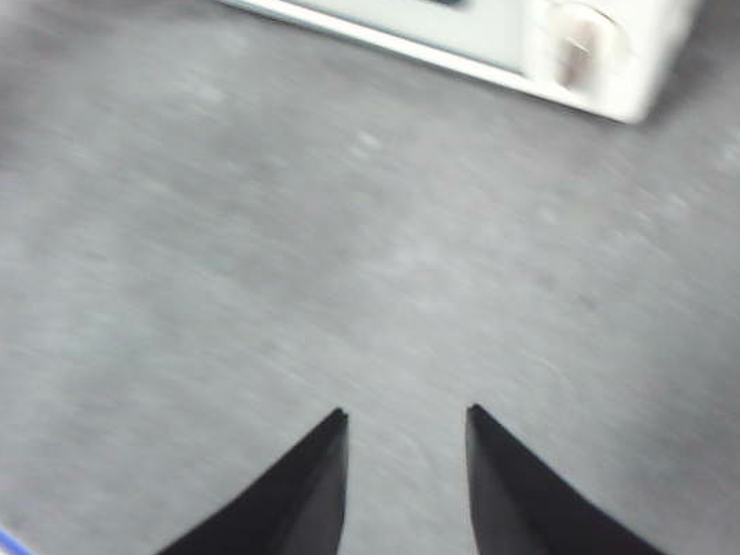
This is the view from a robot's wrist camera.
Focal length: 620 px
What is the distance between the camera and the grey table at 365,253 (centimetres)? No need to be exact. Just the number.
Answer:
37
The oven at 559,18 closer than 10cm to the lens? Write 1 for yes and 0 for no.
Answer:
0
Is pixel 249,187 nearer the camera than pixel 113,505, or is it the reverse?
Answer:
pixel 113,505
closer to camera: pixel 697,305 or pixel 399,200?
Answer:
pixel 697,305
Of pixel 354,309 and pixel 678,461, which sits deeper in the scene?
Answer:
pixel 354,309
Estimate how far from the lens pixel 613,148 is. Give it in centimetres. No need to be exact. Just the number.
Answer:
36
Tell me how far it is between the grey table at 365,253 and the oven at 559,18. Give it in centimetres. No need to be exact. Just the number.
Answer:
16
